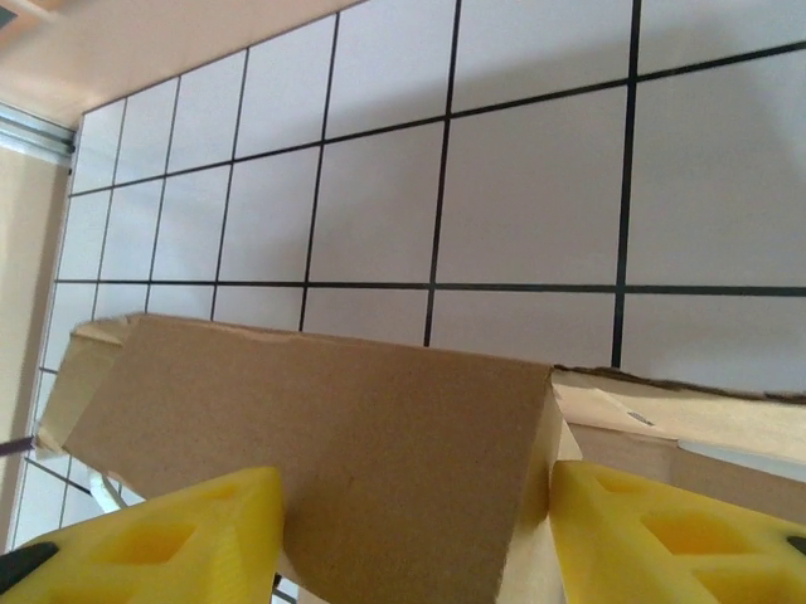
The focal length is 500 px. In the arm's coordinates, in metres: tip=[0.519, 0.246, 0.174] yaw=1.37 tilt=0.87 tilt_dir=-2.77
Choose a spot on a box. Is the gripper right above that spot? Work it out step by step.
Box: pixel (412, 453)
Spot straight below the gripper: (413, 490)
Gap right in the image ≈ 0.003 m
Gap up in the image ≈ 0.008 m
Image right, in the arm's axes = (cos(yaw), sin(yaw)) = (cos(1.37), sin(1.37)) = (0.199, 0.980)
Image up, in the arm's axes = (-sin(yaw), cos(yaw)) = (-0.980, 0.199)
Move = gap right * image right + gap up * image up = 0.003 * (0.199, 0.980) + 0.008 * (-0.980, 0.199) = (-0.007, 0.005) m
Goal = tip + move = (0.519, 0.246) + (-0.007, 0.005) = (0.512, 0.251) m
Distance to move = sqrt((-0.007)^2 + 0.005^2) = 0.009 m
Lined up (within 0.02 m)? 0.009 < 0.02, so yes
